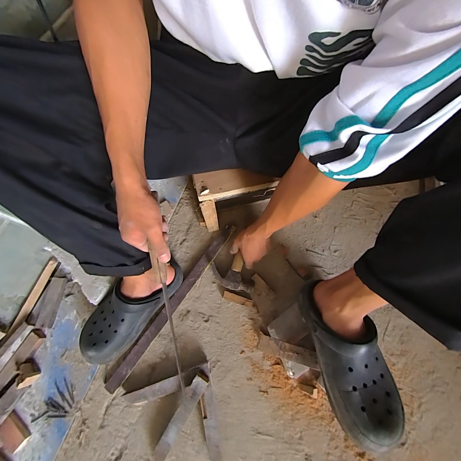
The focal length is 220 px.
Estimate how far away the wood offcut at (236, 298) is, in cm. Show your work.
Endpoints: (223, 294), (252, 304)
Real size ≈ 8.2 cm
Apparent size = √((252 − 223)² + (304 − 294)²) = 31 px
Depth = focal length × real size / apparent size = 220 × 8.2 / 31 = 58.2 cm
